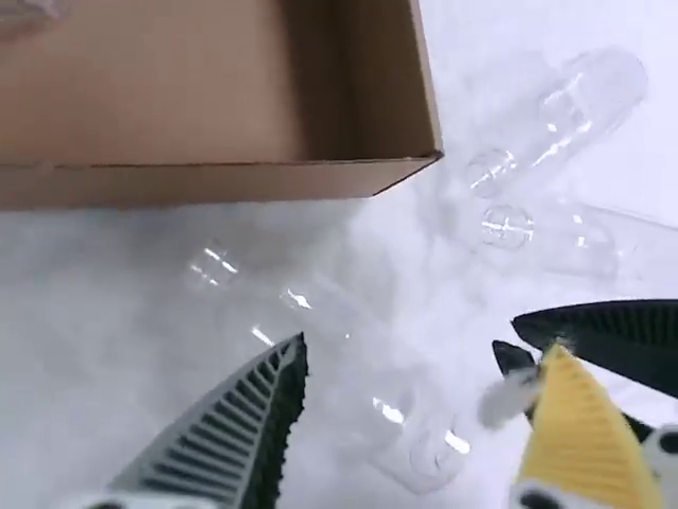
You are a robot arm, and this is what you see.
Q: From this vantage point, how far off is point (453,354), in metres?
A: approximately 0.207 m
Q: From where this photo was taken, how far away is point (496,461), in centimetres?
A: approximately 21.6 cm
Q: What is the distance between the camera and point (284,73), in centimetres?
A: approximately 17.8 cm
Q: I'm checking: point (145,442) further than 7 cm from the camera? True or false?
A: true
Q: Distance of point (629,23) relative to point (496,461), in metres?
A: approximately 0.236 m
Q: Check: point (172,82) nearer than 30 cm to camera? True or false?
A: true
